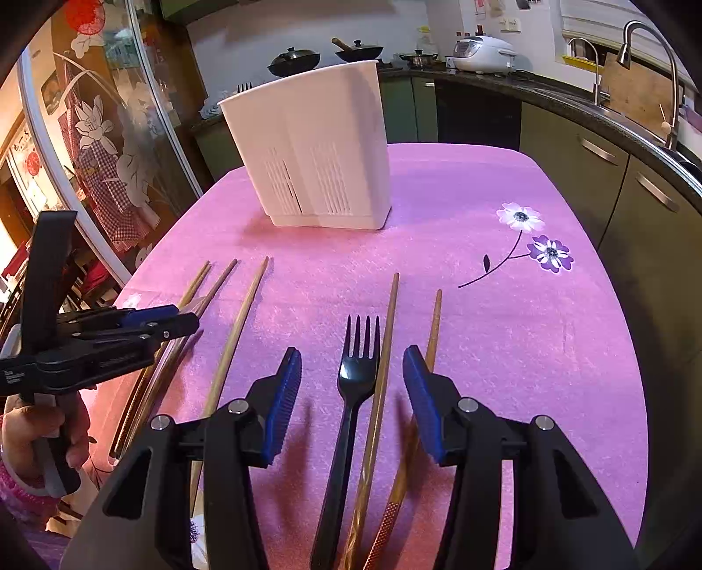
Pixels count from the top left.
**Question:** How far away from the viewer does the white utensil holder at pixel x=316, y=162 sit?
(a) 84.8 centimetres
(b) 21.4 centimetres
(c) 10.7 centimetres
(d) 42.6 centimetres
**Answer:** (b) 21.4 centimetres

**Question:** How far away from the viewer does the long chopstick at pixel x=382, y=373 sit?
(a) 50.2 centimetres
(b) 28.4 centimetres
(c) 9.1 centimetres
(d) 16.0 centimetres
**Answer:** (d) 16.0 centimetres

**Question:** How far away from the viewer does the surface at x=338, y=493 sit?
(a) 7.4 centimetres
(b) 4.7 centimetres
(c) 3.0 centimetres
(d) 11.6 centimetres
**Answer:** (d) 11.6 centimetres

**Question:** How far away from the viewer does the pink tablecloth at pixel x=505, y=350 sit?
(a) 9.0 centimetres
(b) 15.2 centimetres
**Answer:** (b) 15.2 centimetres

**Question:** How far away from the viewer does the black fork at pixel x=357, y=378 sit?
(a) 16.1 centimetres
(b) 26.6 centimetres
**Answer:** (a) 16.1 centimetres

